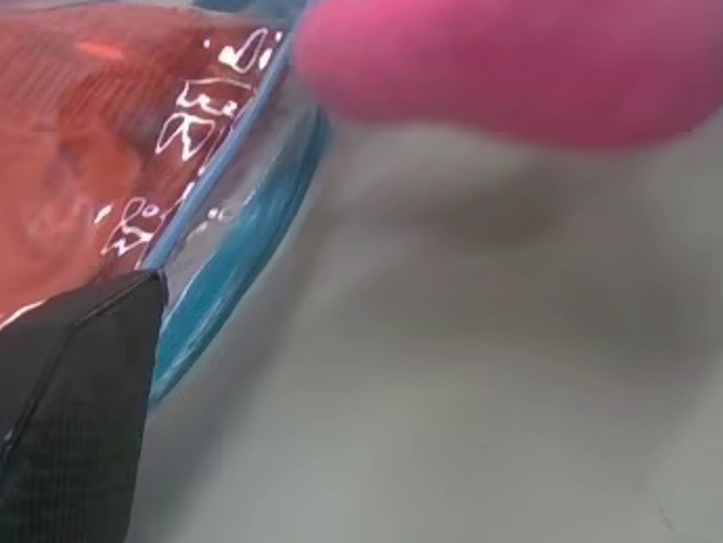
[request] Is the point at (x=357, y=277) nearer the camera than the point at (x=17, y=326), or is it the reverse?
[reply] The point at (x=17, y=326).
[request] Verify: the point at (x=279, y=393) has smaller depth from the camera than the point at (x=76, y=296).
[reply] No.
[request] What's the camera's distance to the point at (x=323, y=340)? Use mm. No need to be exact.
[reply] 196 millimetres.
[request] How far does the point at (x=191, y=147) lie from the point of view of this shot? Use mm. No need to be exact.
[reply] 198 millimetres.
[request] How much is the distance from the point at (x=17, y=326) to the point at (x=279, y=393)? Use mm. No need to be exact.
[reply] 110 millimetres.
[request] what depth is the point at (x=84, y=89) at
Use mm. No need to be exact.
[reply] 202 millimetres.
